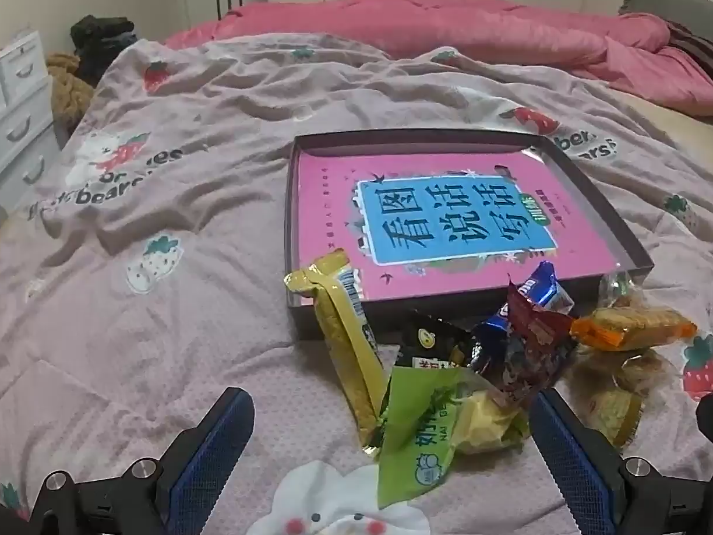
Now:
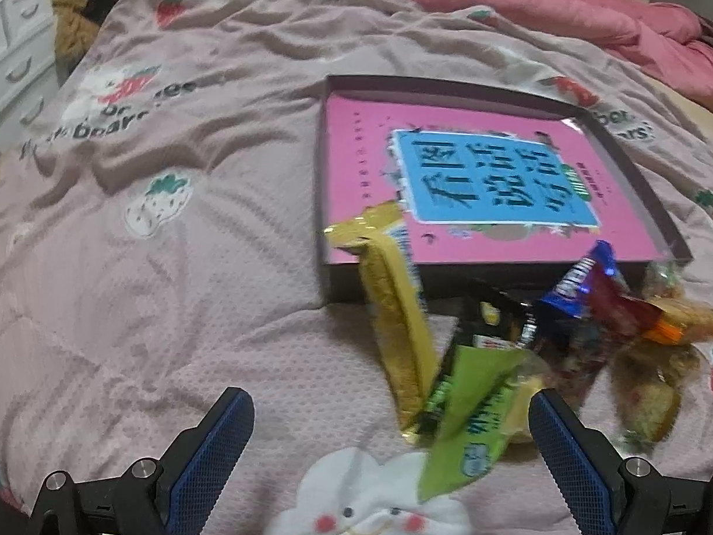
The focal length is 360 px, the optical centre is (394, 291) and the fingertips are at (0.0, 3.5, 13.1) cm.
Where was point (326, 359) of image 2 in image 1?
[296, 388]
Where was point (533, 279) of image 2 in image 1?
[481, 305]
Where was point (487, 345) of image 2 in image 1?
[425, 366]
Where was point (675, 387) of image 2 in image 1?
[634, 392]
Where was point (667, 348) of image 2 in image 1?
[620, 355]
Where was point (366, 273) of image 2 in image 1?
[318, 312]
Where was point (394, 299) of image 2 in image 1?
[342, 332]
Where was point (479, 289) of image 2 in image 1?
[418, 318]
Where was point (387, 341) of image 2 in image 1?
[341, 369]
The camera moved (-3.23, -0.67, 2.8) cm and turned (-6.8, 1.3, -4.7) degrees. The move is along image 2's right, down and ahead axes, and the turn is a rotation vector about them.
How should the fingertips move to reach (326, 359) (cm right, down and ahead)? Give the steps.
Match in image 1: (296, 388)
Lens distortion: too large to triangulate
Estimated depth: about 18.0 cm
Right of the camera = (x - centre x) * depth / focal length = (326 - 394) * 18.0 / 360 = -3.4 cm
Down from the camera = (y - centre y) * depth / focal length = (359 - 291) * 18.0 / 360 = 3.4 cm
From the fingertips = (right, down, depth) - fingertips = (-3.4, 3.4, 18.0) - (0.0, 3.5, 13.1) = (-3.4, -0.1, 4.9) cm
Between the fingers? no
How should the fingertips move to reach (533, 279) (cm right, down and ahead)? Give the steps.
Match in image 1: (481, 305)
Lens distortion: too large to triangulate
Estimated depth: about 21.1 cm
Right of the camera: about 8.6 cm
Down from the camera: about -0.8 cm
From the fingertips = (right, down, depth) - fingertips = (8.6, -0.8, 21.1) - (0.0, 3.5, 13.1) = (8.6, -4.3, 8.0) cm
Between the fingers? no
